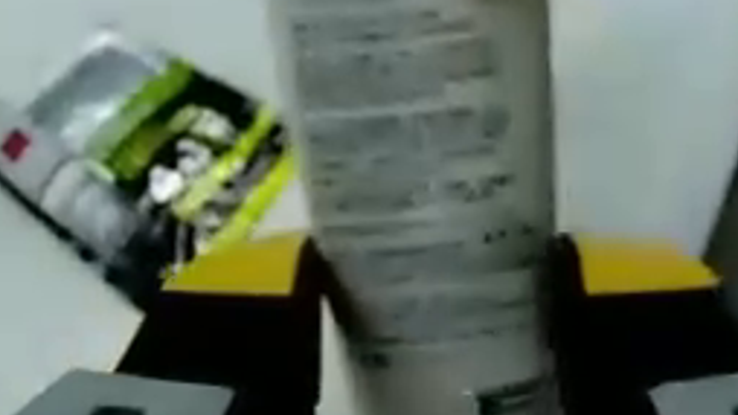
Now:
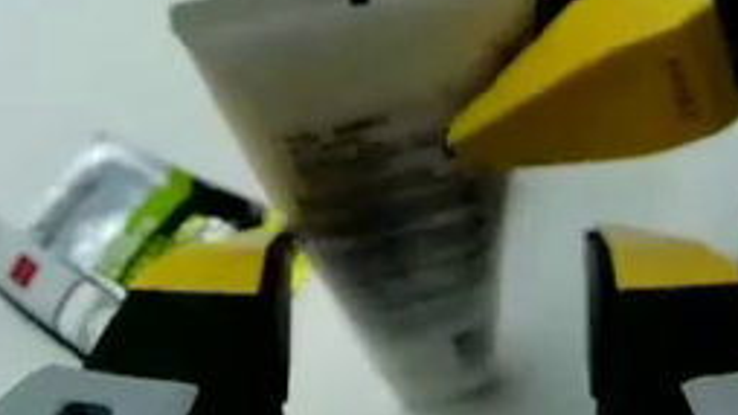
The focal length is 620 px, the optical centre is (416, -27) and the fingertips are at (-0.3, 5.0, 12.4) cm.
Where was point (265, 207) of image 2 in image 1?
[260, 103]
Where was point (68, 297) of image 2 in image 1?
[54, 174]
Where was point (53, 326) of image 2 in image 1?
[37, 201]
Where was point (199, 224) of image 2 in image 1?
[192, 115]
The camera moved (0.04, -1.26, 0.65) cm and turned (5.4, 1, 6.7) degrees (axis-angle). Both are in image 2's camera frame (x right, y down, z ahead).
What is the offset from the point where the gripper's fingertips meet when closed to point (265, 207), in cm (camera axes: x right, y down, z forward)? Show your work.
Same point in image 1: (260, 103)
Lens distortion: too large to triangulate
Depth by eye ≈ 27.2 cm
Right of the camera ≈ -7.1 cm
Down from the camera ≈ 11.1 cm
From the fingertips = (right, down, depth) − fingertips = (-7.1, 11.1, 27.2) − (-0.3, 5.0, 12.4) = (-6.8, 6.1, 14.8) cm
Between the fingers? no
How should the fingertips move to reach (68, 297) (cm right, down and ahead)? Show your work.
Same point in image 1: (54, 174)
Lens distortion: too large to triangulate
Depth by eye ≈ 20.0 cm
Right of the camera ≈ -14.4 cm
Down from the camera ≈ 13.4 cm
From the fingertips = (right, down, depth) − fingertips = (-14.4, 13.4, 20.0) − (-0.3, 5.0, 12.4) = (-14.1, 8.4, 7.6) cm
Between the fingers? no
